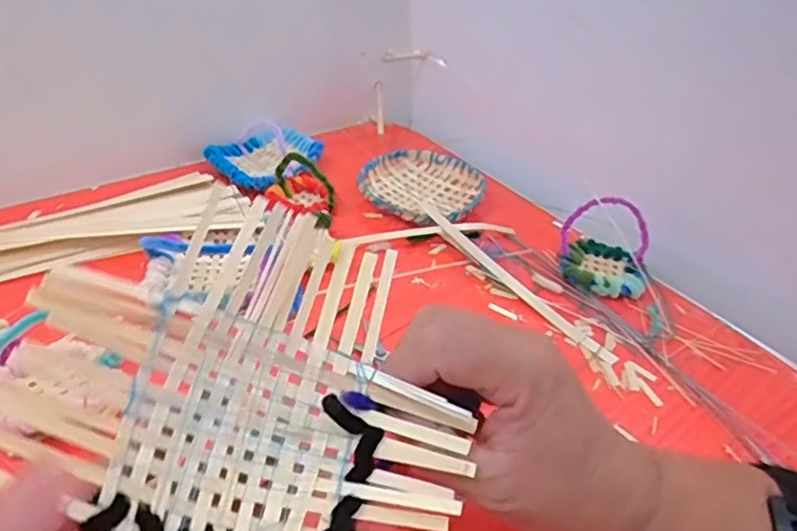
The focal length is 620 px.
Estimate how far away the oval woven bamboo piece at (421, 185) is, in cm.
56.2
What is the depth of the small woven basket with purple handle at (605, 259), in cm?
47.4
